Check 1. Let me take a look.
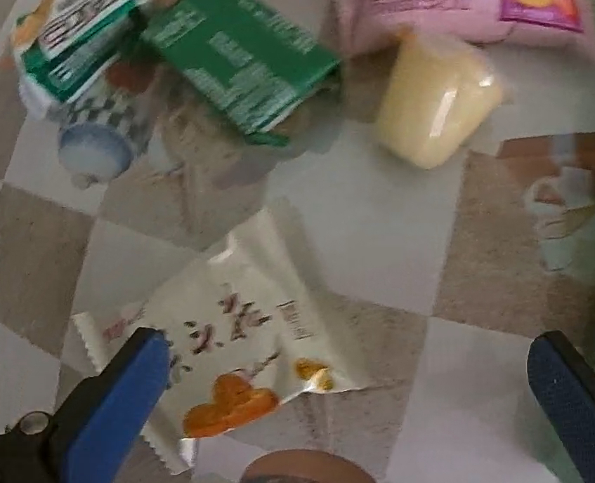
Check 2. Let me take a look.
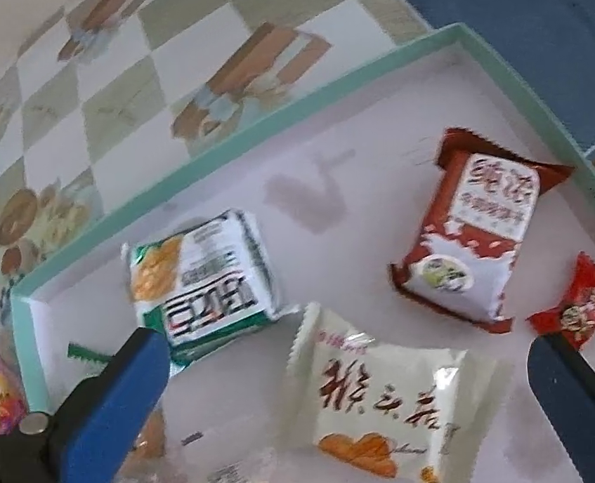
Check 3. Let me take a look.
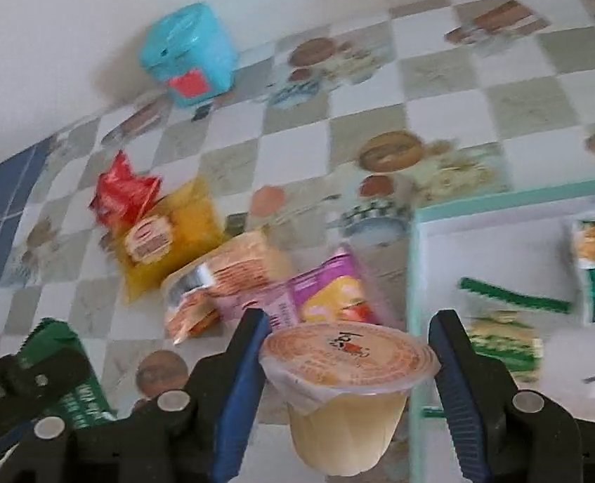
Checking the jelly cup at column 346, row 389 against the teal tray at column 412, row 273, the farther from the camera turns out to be the teal tray.
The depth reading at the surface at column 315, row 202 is three hundred twenty-seven millimetres.
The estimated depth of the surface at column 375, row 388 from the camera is ninety-five millimetres.
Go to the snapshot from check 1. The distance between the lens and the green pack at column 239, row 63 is one hundred thirty-five millimetres.
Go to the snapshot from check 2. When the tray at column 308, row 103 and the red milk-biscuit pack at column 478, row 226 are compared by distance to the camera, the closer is the red milk-biscuit pack.
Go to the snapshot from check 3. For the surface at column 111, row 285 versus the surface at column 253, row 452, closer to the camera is the surface at column 253, row 452.
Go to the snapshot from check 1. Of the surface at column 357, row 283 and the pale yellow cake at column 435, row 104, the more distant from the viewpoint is the surface at column 357, row 283.
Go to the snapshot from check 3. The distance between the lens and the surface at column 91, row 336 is three hundred fifty-seven millimetres.
